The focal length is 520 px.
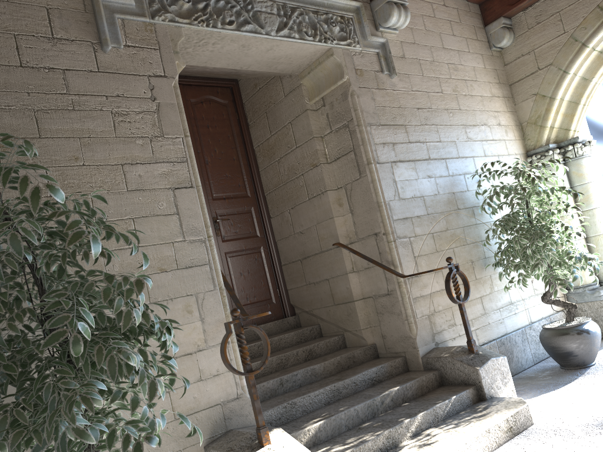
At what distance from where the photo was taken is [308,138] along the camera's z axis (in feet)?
12.6

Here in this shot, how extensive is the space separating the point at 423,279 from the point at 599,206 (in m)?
2.07

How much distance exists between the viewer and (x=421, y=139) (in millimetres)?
3876

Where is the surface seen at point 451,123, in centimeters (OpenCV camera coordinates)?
(119, -101, 414)

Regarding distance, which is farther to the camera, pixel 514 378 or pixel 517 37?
pixel 517 37

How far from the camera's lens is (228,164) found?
168 inches

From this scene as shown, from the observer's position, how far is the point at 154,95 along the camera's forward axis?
267 cm

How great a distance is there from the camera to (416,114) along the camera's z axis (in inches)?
153

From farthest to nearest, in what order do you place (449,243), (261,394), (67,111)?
(449,243) → (261,394) → (67,111)

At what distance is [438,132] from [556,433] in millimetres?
2316

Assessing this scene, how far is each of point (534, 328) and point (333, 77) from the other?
8.34 ft

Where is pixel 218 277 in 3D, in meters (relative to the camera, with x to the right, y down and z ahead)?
(-0.42, 0.14, 2.68)

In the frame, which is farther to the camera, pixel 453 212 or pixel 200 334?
pixel 453 212

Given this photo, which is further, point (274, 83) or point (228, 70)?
point (274, 83)

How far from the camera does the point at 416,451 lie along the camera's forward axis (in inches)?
98.5

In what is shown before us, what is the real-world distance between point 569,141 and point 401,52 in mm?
1794

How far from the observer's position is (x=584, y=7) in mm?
4210

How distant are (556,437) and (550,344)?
1.30 meters

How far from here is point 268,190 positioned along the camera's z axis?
14.2ft

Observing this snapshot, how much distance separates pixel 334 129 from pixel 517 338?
7.00 feet

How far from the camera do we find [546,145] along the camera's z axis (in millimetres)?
4570

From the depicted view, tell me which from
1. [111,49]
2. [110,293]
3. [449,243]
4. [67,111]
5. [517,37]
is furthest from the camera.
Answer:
[517,37]

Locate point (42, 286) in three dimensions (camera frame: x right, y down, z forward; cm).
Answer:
(-81, 12, 164)
